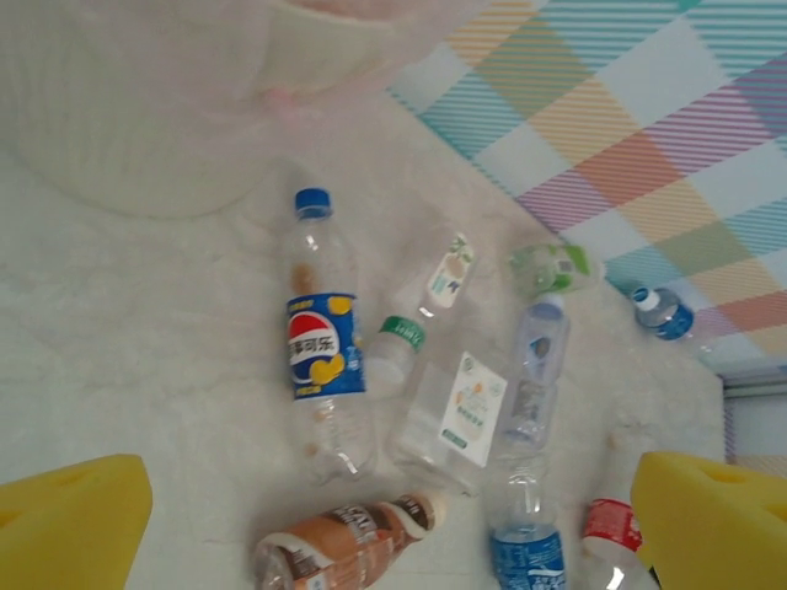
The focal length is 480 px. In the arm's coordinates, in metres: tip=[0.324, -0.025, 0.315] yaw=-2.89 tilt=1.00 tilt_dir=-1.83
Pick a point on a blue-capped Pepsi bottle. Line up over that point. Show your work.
Blue-capped Pepsi bottle: pixel (322, 369)
Where the gripper would land: (121, 483)
Offset right in the image ≈ 0.111 m
Offset up in the image ≈ 0.078 m
Image right, in the arm's axes = (cos(yaw), sin(yaw)) = (cos(-2.89), sin(-2.89)) = (-0.969, -0.249)
Image up, in the arm's axes = (-sin(yaw), cos(yaw)) = (0.249, -0.969)
Move = offset right · image right + offset up · image up = 0.111 · (-0.969, -0.249) + 0.078 · (0.249, -0.969) = (-0.088, -0.103) m
Target = tip + move = (0.324, -0.025) + (-0.088, -0.103) = (0.236, -0.128) m
Distance to move = √((-0.088)² + (-0.103)²) = 0.135 m
Lined up before moving (within 0.02 m)? 0.135 ≥ 0.02, so no
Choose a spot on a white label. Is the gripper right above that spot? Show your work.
White label: pixel (461, 412)
Where the gripper would land: (121, 483)
Offset right in the image ≈ 0.250 m
Offset up in the image ≈ 0.057 m
Image right, in the arm's axes = (cos(yaw), sin(yaw)) = (cos(-2.89), sin(-2.89)) = (-0.969, -0.249)
Image up, in the arm's axes = (-sin(yaw), cos(yaw)) = (0.249, -0.969)
Move = offset right · image right + offset up · image up = 0.250 · (-0.969, -0.249) + 0.057 · (0.249, -0.969) = (-0.228, -0.117) m
Target = tip + move = (0.324, -0.025) + (-0.228, -0.117) = (0.096, -0.142) m
Distance to move = √((-0.228)² + (-0.117)²) = 0.256 m
Lined up (within 0.02 m)? 0.256 ≥ 0.02, so no
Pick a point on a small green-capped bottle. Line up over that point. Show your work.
Small green-capped bottle: pixel (394, 350)
Where the gripper would land: (121, 483)
Offset right in the image ≈ 0.183 m
Offset up in the image ≈ 0.104 m
Image right, in the arm's axes = (cos(yaw), sin(yaw)) = (cos(-2.89), sin(-2.89)) = (-0.969, -0.249)
Image up, in the arm's axes = (-sin(yaw), cos(yaw)) = (0.249, -0.969)
Move = offset right · image right + offset up · image up = 0.183 · (-0.969, -0.249) + 0.104 · (0.249, -0.969) = (-0.151, -0.146) m
Target = tip + move = (0.324, -0.025) + (-0.151, -0.146) = (0.173, -0.171) m
Distance to move = √((-0.151)² + (-0.146)²) = 0.210 m
Lined up before moving (within 0.02 m)? 0.210 ≥ 0.02, so no
